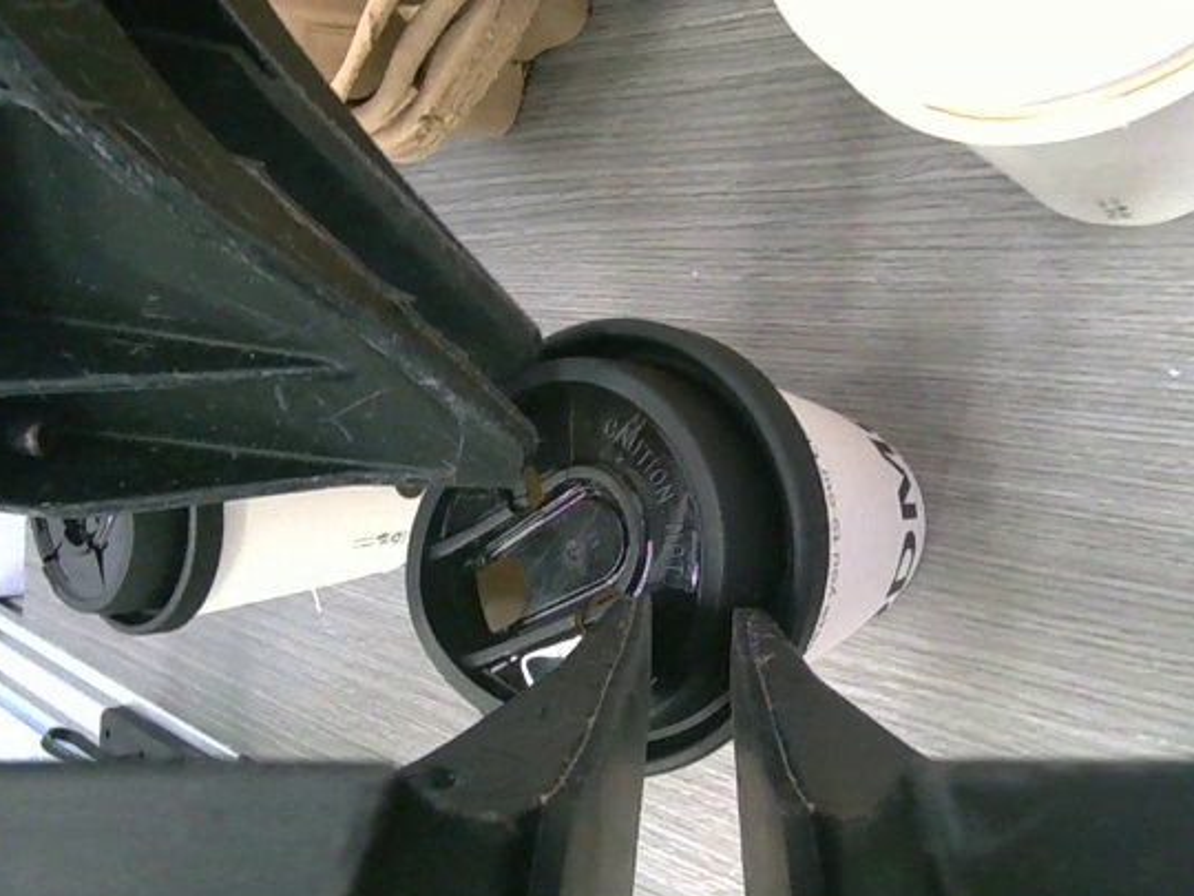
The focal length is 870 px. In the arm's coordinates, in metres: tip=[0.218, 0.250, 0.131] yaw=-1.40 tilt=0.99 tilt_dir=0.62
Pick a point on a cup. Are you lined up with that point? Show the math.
Cup: at (688, 485)
Spot straight below the gripper: (688, 634)
Error right in the picture ≈ 0.002 m
Error up in the picture ≈ 0.025 m
Picture right, in the arm's axes = (cos(yaw), sin(yaw)) = (cos(-1.40), sin(-1.40)) = (0.170, -0.985)
Picture up, in the arm's axes = (-sin(yaw), cos(yaw)) = (0.985, 0.170)
Move = error right * picture right + error up * picture up = 0.002 * (0.170, -0.985) + 0.025 * (0.985, 0.170) = (0.025, 0.002) m
Goal = tip + move = (0.218, 0.250) + (0.025, 0.002) = (0.243, 0.252) m
Distance to move = sqrt(0.025^2 + 0.002^2) = 0.025 m
Lined up (within 0.02 m)? 0.025 >= 0.02, so no
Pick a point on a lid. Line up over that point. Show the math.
Lid: at (973, 56)
Spot straight below the gripper: (688, 634)
Error right in the picture ≈ 0.051 m
Error up in the picture ≈ 0.080 m
Picture right, in the arm's axes = (cos(yaw), sin(yaw)) = (cos(-1.40), sin(-1.40)) = (0.170, -0.985)
Picture up, in the arm's axes = (-sin(yaw), cos(yaw)) = (0.985, 0.170)
Move = error right * picture right + error up * picture up = 0.051 * (0.170, -0.985) + 0.080 * (0.985, 0.170) = (0.087, -0.037) m
Goal = tip + move = (0.218, 0.250) + (0.087, -0.037) = (0.305, 0.213) m
Distance to move = sqrt(0.087^2 + (-0.037)^2) = 0.095 m
Lined up before the move (within 0.02 m)? 0.095 >= 0.02, so no
